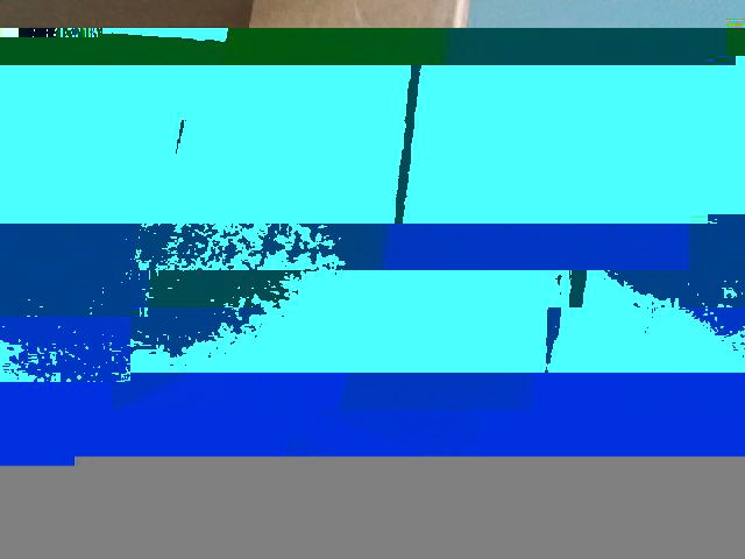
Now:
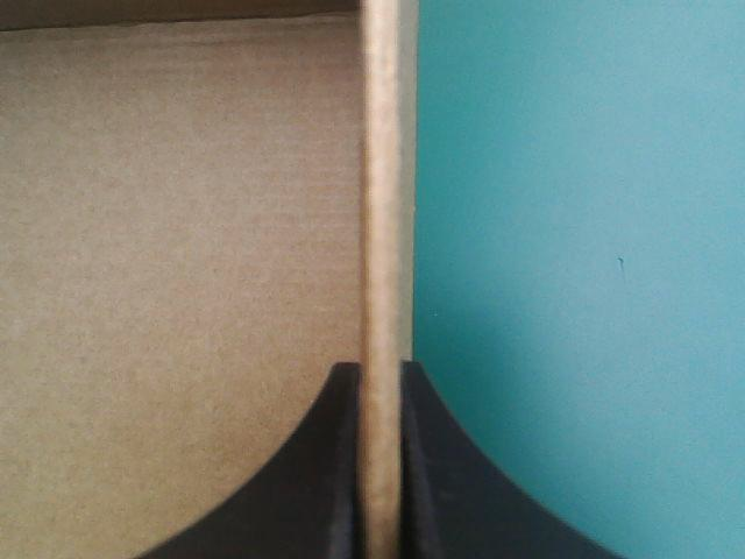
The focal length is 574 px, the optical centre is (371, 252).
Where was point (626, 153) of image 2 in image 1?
out of view
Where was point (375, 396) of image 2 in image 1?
moved
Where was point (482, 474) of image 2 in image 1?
on the gripper
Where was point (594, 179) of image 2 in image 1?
out of view
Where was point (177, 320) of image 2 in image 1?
out of view
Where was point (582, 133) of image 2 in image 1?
out of view
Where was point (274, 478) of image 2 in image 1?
on the gripper
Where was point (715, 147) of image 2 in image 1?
out of view
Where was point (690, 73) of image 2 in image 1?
out of view
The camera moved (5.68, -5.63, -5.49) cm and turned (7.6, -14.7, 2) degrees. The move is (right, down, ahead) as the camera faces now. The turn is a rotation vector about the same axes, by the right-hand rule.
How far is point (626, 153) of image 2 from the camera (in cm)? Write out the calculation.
Same point in image 1: out of view, so can't triangulate
Depth ≈ 31.4 cm
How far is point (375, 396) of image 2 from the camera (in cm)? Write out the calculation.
Same point in image 1: it moved, so can't triangulate
Depth ≈ 9.0 cm
